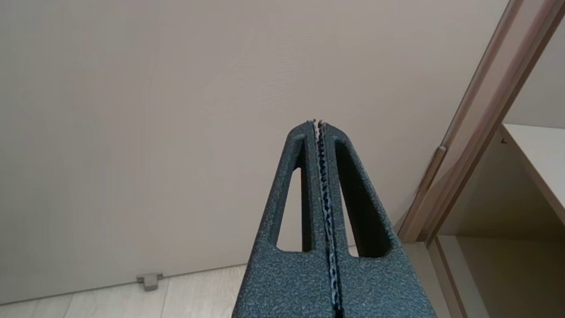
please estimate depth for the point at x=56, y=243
Maybe 70.0 cm.
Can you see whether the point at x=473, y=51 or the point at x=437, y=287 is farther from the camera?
The point at x=437, y=287 is the more distant one.
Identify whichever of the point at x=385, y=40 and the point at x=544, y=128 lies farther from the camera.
The point at x=544, y=128 is deeper.
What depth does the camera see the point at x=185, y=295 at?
Around 82.8 cm.
